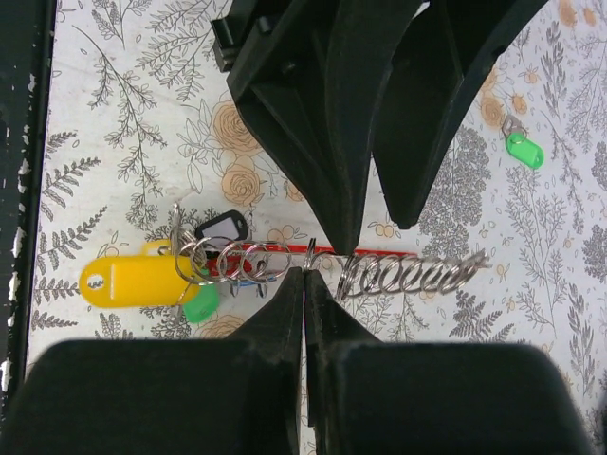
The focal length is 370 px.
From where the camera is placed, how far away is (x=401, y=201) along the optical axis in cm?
16.6

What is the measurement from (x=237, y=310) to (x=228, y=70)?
0.150 metres

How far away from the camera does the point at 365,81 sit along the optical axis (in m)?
0.098

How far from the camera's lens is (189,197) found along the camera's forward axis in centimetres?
23.7

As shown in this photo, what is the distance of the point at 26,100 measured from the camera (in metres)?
0.208

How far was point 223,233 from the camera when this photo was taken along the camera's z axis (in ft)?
0.759

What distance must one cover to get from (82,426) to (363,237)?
0.845ft

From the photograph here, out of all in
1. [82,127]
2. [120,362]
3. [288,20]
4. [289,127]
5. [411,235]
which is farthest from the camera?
[411,235]

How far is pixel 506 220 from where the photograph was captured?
0.335 m

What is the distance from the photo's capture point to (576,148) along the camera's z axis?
381 mm

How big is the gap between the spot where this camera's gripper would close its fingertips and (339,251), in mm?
20

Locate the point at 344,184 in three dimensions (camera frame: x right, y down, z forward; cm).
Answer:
(1.3, -1.7, 13.1)

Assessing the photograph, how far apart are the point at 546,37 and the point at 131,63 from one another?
0.402 meters

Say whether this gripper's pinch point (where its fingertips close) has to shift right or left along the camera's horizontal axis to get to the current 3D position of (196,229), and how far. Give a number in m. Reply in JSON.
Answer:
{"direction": "left", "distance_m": 0.068}

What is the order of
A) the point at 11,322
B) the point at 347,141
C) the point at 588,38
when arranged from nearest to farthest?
1. the point at 347,141
2. the point at 11,322
3. the point at 588,38

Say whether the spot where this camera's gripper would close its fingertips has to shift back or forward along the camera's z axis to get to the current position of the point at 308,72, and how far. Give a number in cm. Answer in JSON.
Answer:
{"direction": "back", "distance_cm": 2.6}

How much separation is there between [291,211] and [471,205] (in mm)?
166

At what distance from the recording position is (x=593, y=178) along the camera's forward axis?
15.21 inches

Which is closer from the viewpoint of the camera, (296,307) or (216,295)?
(296,307)

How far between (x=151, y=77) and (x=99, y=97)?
3.4 cm

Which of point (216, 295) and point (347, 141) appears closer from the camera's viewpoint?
point (347, 141)

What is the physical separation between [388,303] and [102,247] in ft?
0.650

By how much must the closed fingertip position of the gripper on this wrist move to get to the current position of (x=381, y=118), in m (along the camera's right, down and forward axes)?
(0.033, -0.067, 0.008)

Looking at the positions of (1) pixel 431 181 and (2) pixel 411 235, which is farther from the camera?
(2) pixel 411 235

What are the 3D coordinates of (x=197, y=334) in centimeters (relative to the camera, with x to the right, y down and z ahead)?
(-6.8, 6.4, 23.1)

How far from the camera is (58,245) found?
0.208 metres

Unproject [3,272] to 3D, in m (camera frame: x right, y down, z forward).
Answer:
(-0.163, 0.022, 0.197)
